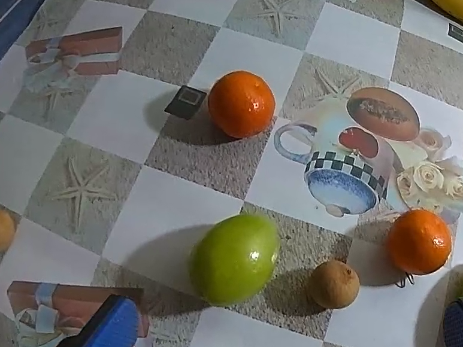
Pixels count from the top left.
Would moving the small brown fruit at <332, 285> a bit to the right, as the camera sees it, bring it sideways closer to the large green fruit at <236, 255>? No.
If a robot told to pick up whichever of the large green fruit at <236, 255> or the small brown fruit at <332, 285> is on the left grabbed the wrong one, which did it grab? The small brown fruit.
